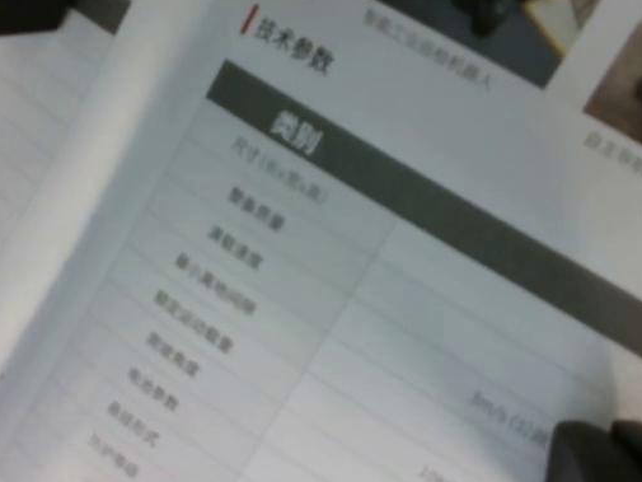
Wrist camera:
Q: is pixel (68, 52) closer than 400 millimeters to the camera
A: Yes.
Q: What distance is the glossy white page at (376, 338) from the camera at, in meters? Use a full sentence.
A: The camera sees the glossy white page at (376, 338) at a depth of 0.137 meters.
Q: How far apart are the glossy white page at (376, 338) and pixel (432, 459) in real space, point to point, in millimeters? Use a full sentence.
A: In the real scene, the glossy white page at (376, 338) and pixel (432, 459) are separated by 23 millimeters, point to point.
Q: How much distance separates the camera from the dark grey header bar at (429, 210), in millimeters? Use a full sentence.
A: The dark grey header bar at (429, 210) has a depth from the camera of 134 millimeters.
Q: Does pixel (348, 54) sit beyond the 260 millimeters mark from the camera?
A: No.
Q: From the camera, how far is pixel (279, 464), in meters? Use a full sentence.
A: The camera sees pixel (279, 464) at a depth of 0.140 meters.
